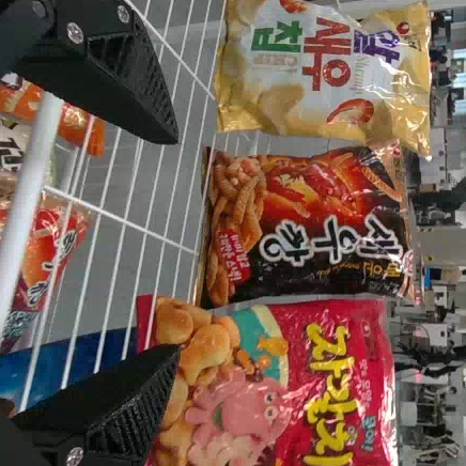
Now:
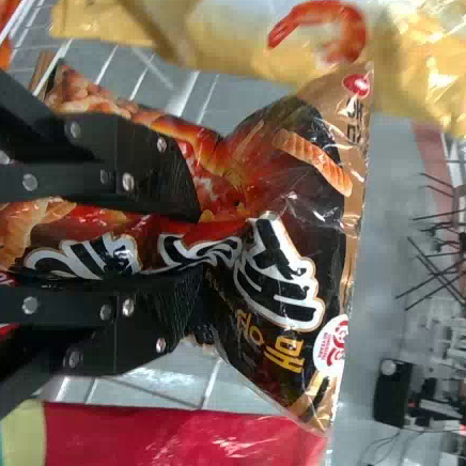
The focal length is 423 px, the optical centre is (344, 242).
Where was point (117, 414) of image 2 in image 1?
[298, 304]
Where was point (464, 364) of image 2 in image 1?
[411, 319]
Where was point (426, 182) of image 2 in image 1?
hidden
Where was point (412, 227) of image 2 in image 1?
hidden
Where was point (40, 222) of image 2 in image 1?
[257, 224]
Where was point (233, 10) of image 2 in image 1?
[310, 108]
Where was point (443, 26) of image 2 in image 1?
[408, 100]
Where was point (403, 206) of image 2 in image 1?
hidden
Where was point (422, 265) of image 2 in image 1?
hidden
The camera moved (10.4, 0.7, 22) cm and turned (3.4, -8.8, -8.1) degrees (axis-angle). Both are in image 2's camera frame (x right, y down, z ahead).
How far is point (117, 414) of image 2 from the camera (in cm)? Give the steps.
Same point in image 1: (298, 304)
Lens distortion: small
Without the rotation = (298, 304) rotated by (-3.4, 8.8, 8.1) degrees = (353, 327)
Disparity in x = 353 - 117 = 236 px
Pixels from centre = 353 - 344 = 9 px
Depth = (focal length × move right - pixels from centre × move ahead) / disparity = (423 × 10.4 - 9 × 22) / 236 = (4399.2 - 198) / 236 = 4201.2 / 236 = 17.8 cm
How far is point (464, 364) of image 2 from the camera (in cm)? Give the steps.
Same point in image 1: (411, 319)
Lens distortion: small
Without the rotation = (411, 319) rotated by (-3.4, 8.8, 8.1) degrees = (467, 362)
Disparity in x = 467 - 464 = 3 px, too small to triangulate
Depth ≈ 583.7 cm
